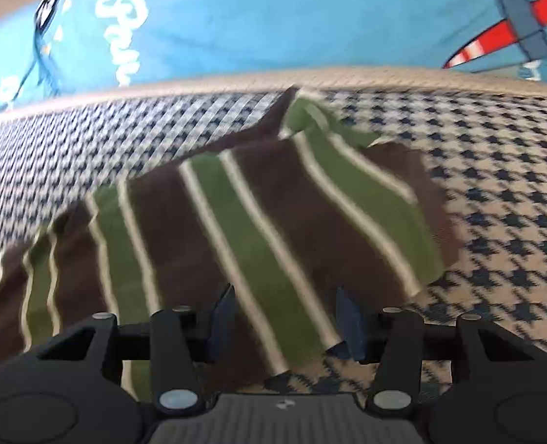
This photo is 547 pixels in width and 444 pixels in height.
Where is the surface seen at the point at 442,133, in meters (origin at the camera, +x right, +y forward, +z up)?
(0.136, 0.264, 0.071)

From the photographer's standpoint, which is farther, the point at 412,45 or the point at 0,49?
the point at 0,49

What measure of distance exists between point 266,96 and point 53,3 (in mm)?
380

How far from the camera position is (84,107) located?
42.7 cm

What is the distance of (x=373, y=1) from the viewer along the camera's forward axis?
30.9cm

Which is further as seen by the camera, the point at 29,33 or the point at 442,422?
the point at 29,33

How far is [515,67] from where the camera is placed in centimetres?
29.4

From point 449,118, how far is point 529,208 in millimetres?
115

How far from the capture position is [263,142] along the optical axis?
23.5cm

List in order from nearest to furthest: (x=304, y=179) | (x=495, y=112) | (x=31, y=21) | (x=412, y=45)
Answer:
1. (x=304, y=179)
2. (x=495, y=112)
3. (x=412, y=45)
4. (x=31, y=21)

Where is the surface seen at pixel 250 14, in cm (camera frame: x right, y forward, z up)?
(-2.7, 34.8, 22.4)

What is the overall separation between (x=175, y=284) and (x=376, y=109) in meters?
0.226

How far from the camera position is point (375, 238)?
180mm

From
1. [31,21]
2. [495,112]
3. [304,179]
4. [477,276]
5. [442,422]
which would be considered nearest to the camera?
[442,422]

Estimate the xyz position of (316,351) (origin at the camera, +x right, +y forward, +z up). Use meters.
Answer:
(0.020, 0.167, -0.062)

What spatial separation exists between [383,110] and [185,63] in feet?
0.793

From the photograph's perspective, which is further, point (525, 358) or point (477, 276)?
point (477, 276)

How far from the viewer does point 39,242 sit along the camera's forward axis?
240 millimetres

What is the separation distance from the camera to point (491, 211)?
0.667ft

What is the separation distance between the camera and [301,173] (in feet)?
0.730

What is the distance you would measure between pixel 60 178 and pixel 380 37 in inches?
13.97

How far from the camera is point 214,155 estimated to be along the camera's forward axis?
233 millimetres

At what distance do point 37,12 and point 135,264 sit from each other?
0.490 m
